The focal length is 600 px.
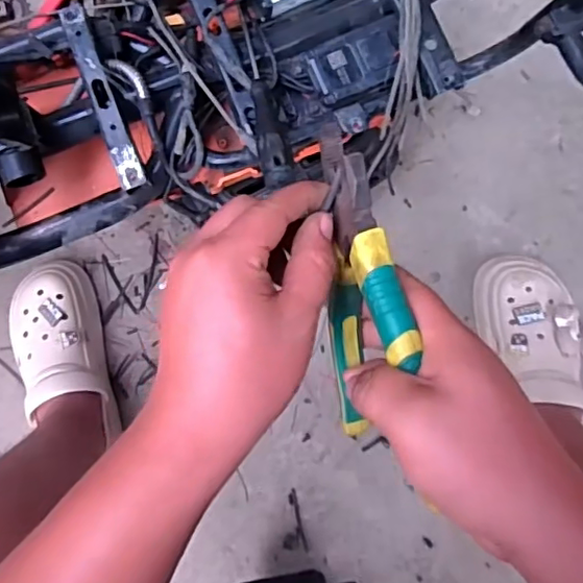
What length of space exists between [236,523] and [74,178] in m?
0.50

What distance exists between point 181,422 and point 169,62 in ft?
1.31

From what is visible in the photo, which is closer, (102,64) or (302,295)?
(302,295)

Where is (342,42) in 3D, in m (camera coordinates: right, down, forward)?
(0.047, -0.235, 0.537)

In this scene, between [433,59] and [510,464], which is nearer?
[510,464]

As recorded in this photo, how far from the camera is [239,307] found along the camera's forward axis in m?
0.27

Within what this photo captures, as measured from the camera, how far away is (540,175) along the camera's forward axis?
2.779 feet

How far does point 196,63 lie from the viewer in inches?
20.88

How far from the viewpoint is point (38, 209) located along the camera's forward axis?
1.961 feet

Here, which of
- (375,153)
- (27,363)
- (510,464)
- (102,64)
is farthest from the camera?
(27,363)

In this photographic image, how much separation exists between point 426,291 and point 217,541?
0.63 meters

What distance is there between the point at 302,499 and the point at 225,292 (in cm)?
64.1

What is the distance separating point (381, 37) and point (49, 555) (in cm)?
47.0

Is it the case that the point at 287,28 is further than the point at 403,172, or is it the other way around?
the point at 403,172

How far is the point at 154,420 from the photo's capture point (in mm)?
284

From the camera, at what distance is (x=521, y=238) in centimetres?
85.3

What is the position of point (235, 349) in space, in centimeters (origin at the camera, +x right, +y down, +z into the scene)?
(-2.6, 2.3, 27.3)

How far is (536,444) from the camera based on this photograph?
0.926ft

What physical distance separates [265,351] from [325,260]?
0.187 feet

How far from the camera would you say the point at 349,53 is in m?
0.53

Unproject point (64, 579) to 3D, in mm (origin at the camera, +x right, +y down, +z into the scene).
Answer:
(-94, 113, 261)

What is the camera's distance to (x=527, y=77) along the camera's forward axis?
0.84m

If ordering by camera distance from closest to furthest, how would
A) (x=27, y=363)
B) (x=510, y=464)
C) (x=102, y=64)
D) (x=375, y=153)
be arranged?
(x=510, y=464) < (x=102, y=64) < (x=375, y=153) < (x=27, y=363)
